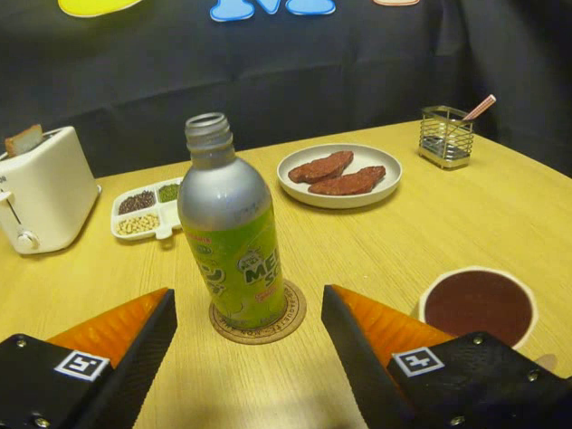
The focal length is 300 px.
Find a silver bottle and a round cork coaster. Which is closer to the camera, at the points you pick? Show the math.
Silver bottle: pixel (231, 224), depth ≈ 16.1 cm
Round cork coaster: pixel (259, 325), depth ≈ 21.8 cm
Depths: 16.1 < 21.8
Closer to the camera: silver bottle
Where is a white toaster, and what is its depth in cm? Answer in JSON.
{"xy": [37, 188], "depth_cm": 31.6}
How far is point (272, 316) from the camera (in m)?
0.220
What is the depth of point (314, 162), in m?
0.489
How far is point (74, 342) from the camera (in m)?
0.078
